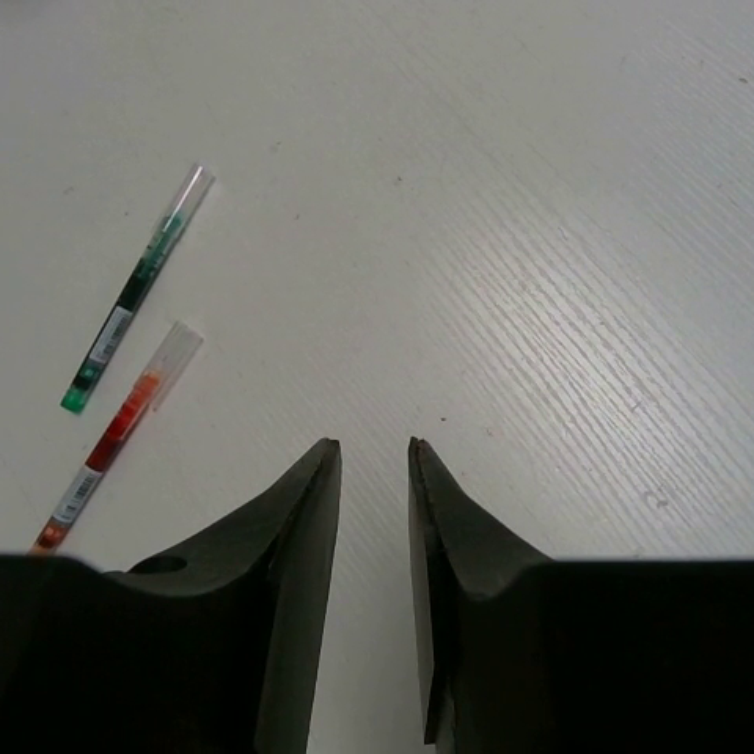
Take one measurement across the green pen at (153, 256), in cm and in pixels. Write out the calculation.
Actual span ≈ 14.2 cm
Endpoints: (66, 409), (204, 169)
Span in the image = √((204 − 66)² + (409 − 169)²) = 277 px
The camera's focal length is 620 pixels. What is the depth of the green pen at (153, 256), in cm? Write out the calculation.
Distance from the camera = focal length × actual span / span in the image = 620 × 14.2 / 277 = 31.8 cm
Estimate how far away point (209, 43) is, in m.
0.335
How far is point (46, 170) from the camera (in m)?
0.346
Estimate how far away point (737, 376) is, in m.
0.251
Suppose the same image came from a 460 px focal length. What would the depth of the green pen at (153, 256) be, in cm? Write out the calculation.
Distance from the camera = focal length × actual span / span in the image = 460 × 14.2 / 277 = 23.6 cm
